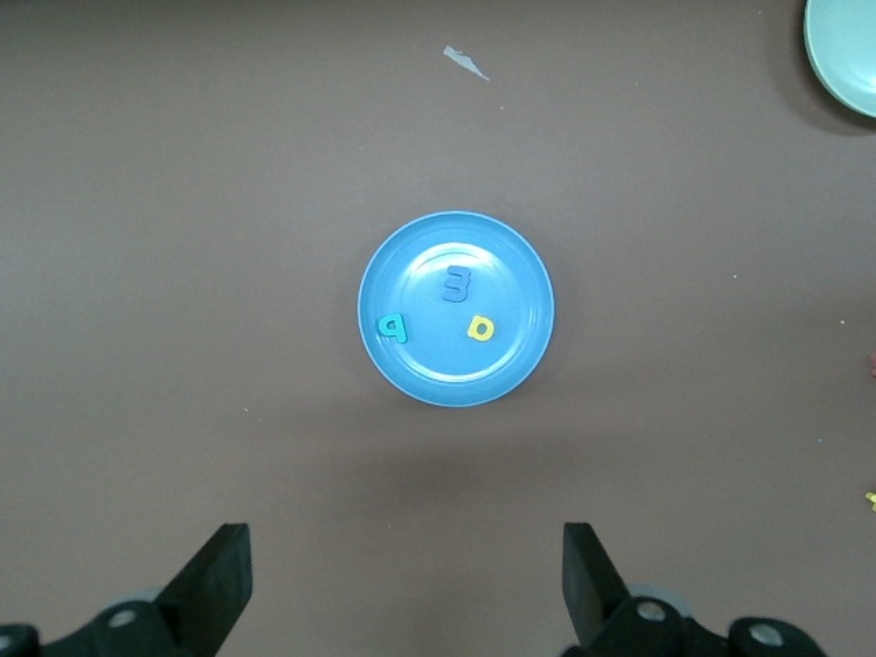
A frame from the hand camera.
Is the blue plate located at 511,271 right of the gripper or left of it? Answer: Right
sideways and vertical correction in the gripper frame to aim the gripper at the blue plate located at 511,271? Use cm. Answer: Right: 8.0 centimeters, then up: 9.3 centimeters
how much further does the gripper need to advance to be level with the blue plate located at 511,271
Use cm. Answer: Approx. 39.0 centimeters
